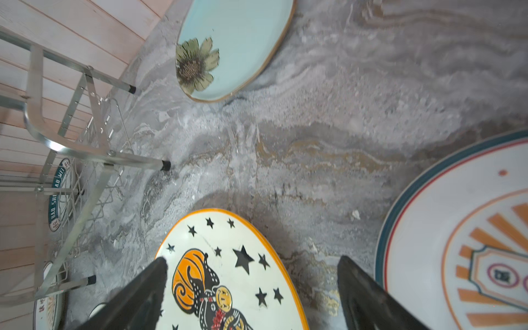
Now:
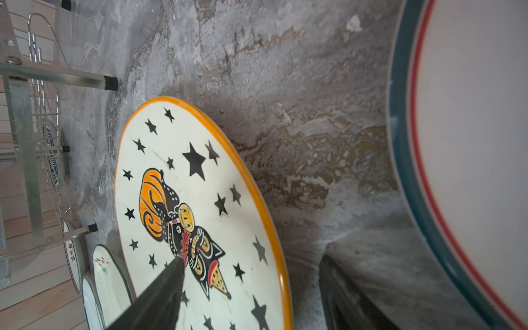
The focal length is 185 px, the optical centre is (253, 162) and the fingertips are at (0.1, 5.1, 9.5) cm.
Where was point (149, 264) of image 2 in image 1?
out of view
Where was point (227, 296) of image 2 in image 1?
out of view
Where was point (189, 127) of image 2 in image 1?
[246, 236]
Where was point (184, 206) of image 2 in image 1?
[223, 289]
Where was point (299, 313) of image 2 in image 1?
out of view
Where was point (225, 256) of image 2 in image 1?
out of view
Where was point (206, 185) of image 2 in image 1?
[250, 278]
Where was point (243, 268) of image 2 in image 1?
out of view
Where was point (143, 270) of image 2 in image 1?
out of view
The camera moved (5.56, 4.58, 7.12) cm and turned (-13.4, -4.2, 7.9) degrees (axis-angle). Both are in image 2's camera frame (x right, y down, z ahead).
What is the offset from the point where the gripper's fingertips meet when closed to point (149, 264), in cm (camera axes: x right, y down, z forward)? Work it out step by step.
Match in image 1: out of view, so can't triangulate
Depth by eye ≈ 18.9 cm
Right of the camera ≈ -10.6 cm
Down from the camera ≈ 9.7 cm
Offset = (right, down, depth) - fingertips = (-10.6, 9.7, 18.9) - (0.1, 5.1, 9.5) = (-10.7, 4.6, 9.4) cm
Between the fingers? no
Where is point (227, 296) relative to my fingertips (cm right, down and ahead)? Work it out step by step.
Match in image 1: out of view, so can't triangulate
Depth by eye ≈ 12.3 cm
Right of the camera ≈ -1.7 cm
Down from the camera ≈ 8.3 cm
Offset = (right, down, depth) - fingertips = (-1.7, 8.3, 12.3) - (0.1, 5.1, 9.5) = (-1.8, 3.2, 2.8) cm
Between the fingers? no
